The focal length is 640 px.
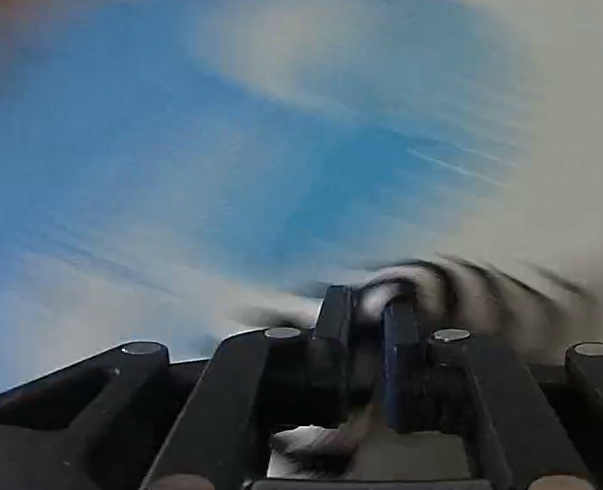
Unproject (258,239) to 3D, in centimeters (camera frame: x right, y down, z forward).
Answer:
(-2.8, -0.3, 42.4)

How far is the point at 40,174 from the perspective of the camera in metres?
0.633

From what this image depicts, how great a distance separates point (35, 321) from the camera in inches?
19.62

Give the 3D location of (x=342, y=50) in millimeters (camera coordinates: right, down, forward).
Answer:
(31, -153, 493)

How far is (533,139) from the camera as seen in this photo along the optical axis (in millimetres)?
352

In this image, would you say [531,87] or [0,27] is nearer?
[531,87]

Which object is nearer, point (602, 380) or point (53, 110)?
point (602, 380)

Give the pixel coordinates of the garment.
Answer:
[467,283]

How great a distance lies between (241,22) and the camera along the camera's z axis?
23.54 inches

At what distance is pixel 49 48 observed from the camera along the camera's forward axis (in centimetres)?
84.0

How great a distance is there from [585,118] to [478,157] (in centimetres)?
6.8

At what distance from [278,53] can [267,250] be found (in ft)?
0.678

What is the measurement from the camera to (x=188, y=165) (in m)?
0.511

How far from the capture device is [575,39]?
371mm

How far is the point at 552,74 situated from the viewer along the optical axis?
0.368 metres

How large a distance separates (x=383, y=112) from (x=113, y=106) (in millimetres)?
324

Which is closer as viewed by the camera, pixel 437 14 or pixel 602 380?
pixel 602 380

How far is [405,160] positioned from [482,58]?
0.092 metres
